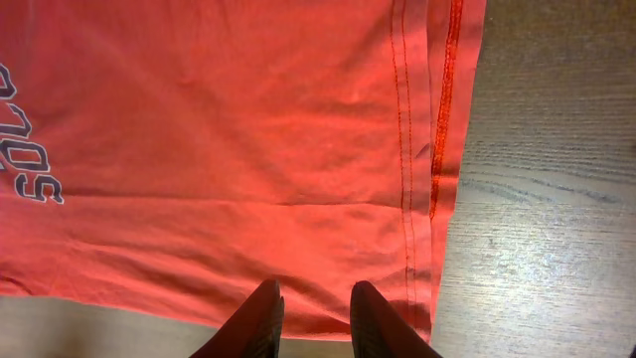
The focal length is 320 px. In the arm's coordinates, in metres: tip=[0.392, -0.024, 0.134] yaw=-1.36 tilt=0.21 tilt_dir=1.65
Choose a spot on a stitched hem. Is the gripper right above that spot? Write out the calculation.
Stitched hem: at (422, 170)
Where the gripper would land: (359, 149)
Offset right in the picture ≈ 0.045 m
Offset up in the picture ≈ -0.012 m
Picture right, in the arm's axes = (cos(yaw), sin(yaw)) = (cos(-1.36), sin(-1.36)) = (0.209, -0.978)
Picture up, in the arm's axes = (-sin(yaw), cos(yaw)) = (0.978, 0.209)
Move = offset right * picture right + offset up * picture up = 0.045 * (0.209, -0.978) + (-0.012) * (0.978, 0.209) = (-0.002, -0.047) m
Goal = tip + move = (0.392, -0.024) + (-0.002, -0.047) = (0.390, -0.071) m
Length of the move = sqrt((-0.002)^2 + (-0.047)^2) = 0.047 m
Lined up (within 0.02 m)? 0.047 >= 0.02, so no
